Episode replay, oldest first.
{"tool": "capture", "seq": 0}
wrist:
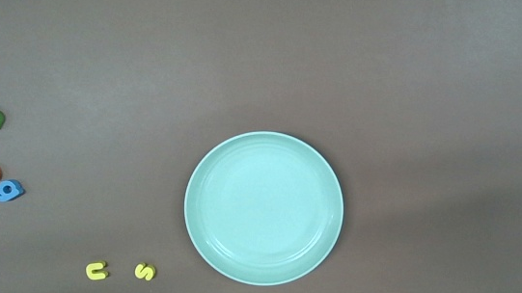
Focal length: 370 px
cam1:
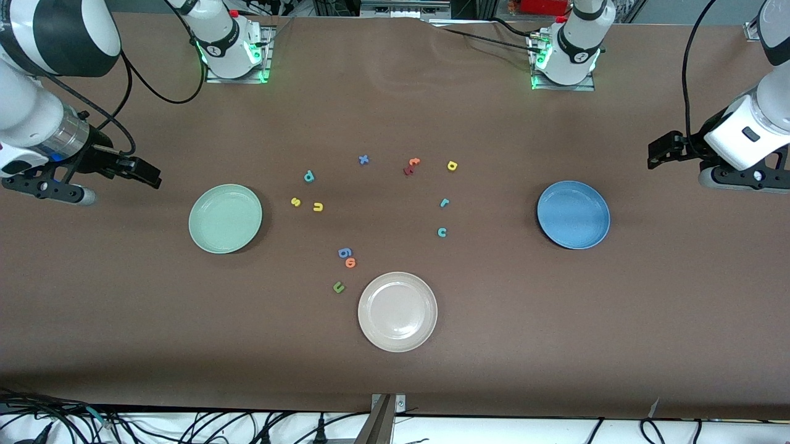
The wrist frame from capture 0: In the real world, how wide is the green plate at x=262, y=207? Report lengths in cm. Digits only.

19.9

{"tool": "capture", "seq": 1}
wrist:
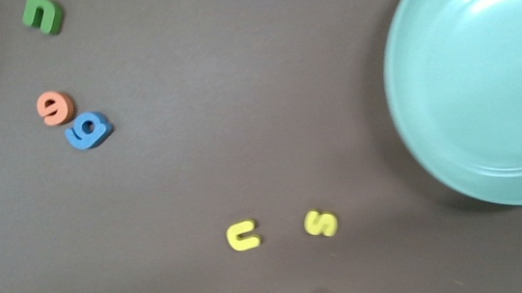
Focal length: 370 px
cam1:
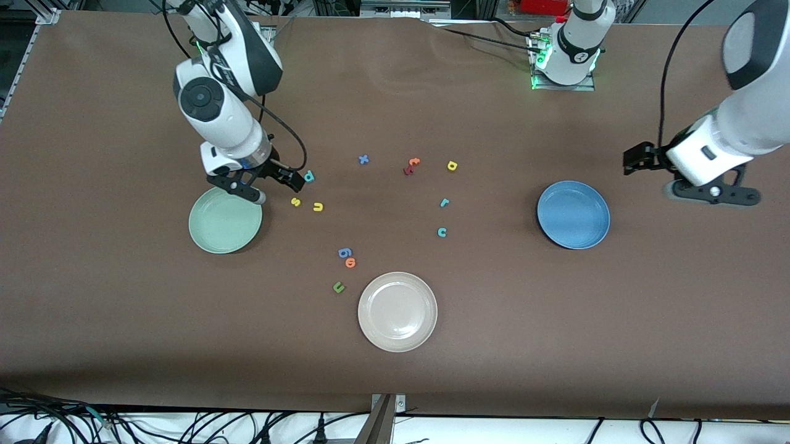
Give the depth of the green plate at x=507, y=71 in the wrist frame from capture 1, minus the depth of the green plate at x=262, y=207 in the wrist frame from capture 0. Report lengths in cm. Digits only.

-21.5

